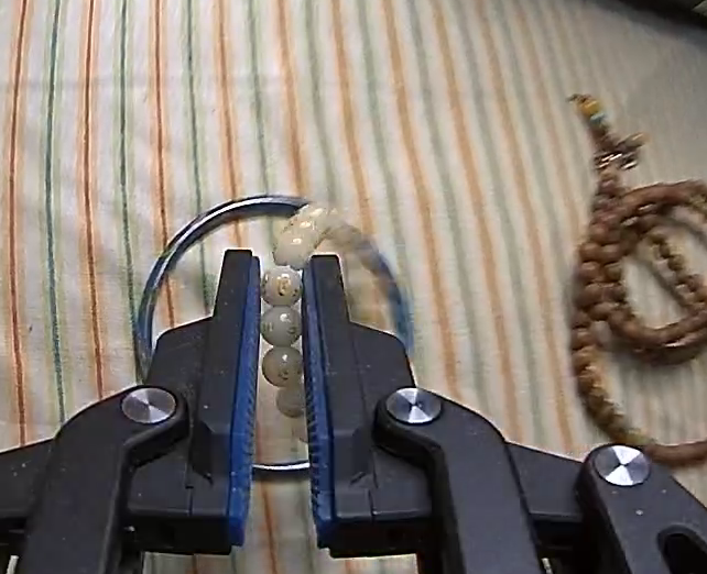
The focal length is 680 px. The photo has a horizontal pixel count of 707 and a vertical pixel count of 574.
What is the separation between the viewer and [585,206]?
0.219 m

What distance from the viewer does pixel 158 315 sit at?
0.156 m

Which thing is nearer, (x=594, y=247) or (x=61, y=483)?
(x=61, y=483)

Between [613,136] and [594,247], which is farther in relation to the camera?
[613,136]

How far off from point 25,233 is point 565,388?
157 millimetres

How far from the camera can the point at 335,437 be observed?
0.084 metres

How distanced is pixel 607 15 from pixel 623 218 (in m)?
0.096

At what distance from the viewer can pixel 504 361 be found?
19.4cm

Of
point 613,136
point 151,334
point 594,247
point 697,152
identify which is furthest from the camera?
point 697,152

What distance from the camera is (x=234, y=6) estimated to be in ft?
0.592

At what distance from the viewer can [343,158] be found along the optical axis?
0.185 m

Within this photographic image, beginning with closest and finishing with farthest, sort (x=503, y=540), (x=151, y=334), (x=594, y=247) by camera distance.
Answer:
(x=503, y=540)
(x=151, y=334)
(x=594, y=247)

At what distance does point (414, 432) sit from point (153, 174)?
0.107m

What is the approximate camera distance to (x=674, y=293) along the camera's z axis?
231 millimetres

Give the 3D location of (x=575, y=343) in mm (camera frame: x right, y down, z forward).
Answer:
(68, 20, 204)

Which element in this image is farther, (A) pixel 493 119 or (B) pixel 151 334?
(A) pixel 493 119

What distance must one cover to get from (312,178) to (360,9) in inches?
2.43

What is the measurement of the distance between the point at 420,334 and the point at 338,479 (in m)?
0.106

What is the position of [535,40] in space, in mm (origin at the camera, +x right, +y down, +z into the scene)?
(68, -86, 228)

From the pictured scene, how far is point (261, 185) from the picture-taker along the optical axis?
17.4 cm

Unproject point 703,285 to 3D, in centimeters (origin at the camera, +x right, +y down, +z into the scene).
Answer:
(12.8, 0.7, 22.8)

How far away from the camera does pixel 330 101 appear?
188 mm

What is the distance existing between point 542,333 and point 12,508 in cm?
16.2
